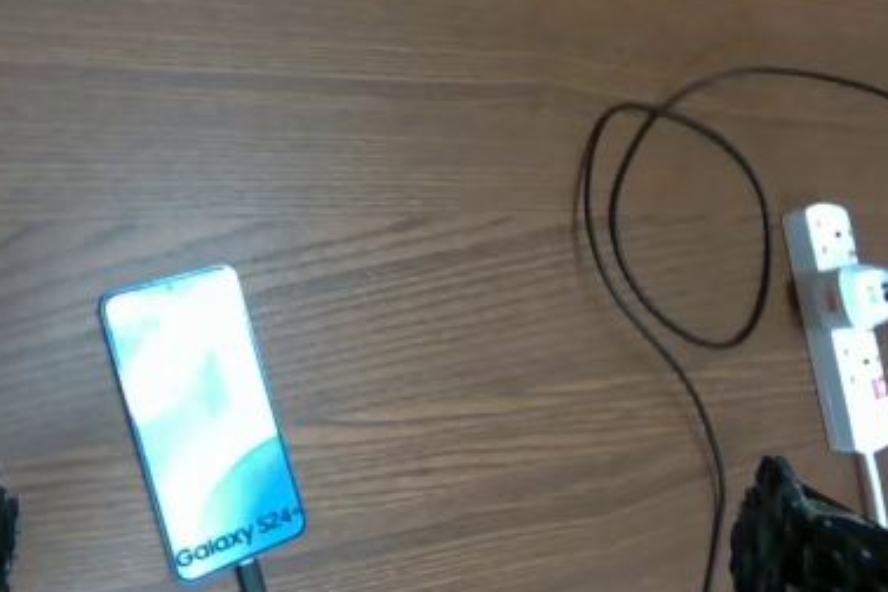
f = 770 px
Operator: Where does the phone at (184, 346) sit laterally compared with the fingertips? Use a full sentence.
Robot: Laterally, the phone at (184, 346) lies away from the gripper tips by 11.1 centimetres to the left.
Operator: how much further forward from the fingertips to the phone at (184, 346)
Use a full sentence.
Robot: Moving straight along its axis, the tool tip reaches the level of the phone at (184, 346) after 27.9 centimetres.
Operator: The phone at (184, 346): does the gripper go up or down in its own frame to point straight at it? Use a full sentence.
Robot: For pointing at the phone at (184, 346), the required vertical shift in the gripper's own frame is down.
